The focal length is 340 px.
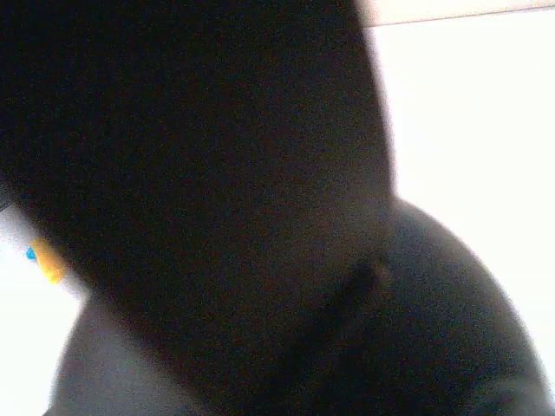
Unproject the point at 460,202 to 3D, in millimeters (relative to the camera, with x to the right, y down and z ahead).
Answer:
(148, -5, 270)

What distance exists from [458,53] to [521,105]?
8.9 centimetres

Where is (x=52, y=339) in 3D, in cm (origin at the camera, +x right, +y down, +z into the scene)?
(-20.6, 12.1, 31.2)

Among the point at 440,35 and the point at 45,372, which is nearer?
the point at 45,372

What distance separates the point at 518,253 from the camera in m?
0.240

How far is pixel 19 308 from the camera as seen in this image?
0.341m

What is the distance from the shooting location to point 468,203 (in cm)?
26.8

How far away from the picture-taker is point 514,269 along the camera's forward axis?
23.6 centimetres

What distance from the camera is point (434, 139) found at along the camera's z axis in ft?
1.000

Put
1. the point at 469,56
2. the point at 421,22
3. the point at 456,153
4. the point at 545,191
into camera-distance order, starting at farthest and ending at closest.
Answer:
the point at 421,22
the point at 469,56
the point at 456,153
the point at 545,191

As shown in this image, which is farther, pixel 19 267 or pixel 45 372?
pixel 19 267

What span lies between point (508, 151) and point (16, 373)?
47.2cm

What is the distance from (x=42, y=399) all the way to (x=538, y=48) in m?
0.549

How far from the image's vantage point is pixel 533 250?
0.783ft

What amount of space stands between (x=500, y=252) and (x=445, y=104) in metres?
0.151

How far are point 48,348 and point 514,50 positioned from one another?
0.524 metres

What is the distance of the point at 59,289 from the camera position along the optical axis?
1.110 feet

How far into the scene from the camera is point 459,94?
32.2cm

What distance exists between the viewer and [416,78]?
1.133 ft

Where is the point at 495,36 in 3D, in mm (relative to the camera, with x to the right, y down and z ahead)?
(224, -175, 344)

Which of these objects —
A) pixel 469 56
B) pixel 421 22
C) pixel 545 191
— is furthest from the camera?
pixel 421 22

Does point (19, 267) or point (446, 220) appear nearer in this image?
point (446, 220)

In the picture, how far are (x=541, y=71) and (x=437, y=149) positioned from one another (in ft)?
0.411
